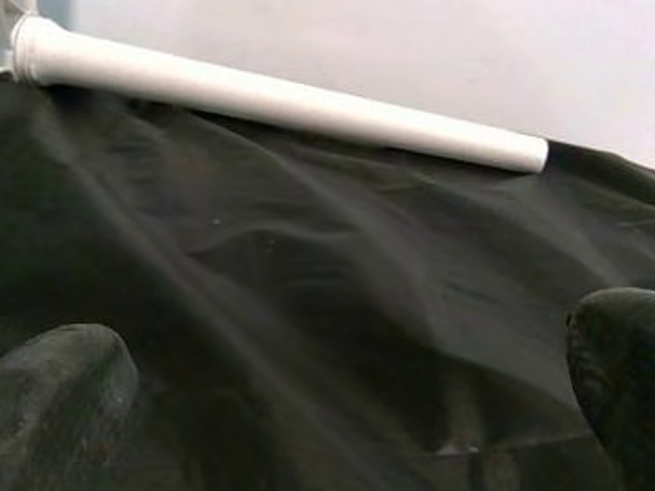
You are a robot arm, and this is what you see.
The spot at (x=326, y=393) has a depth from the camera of 0.238 m.
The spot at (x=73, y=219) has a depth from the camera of 0.340 m.
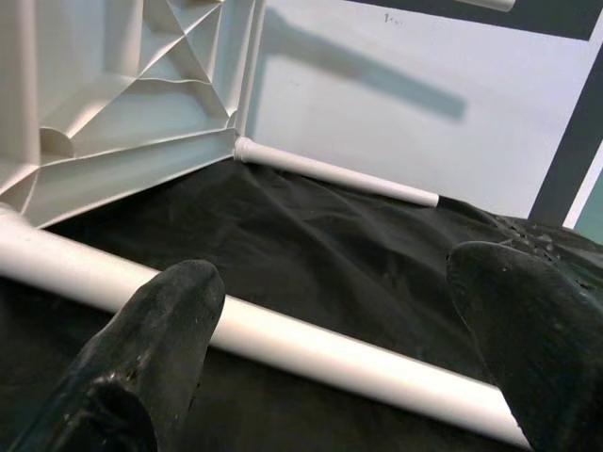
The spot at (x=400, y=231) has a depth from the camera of 0.534 m.
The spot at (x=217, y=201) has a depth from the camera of 0.503 m.
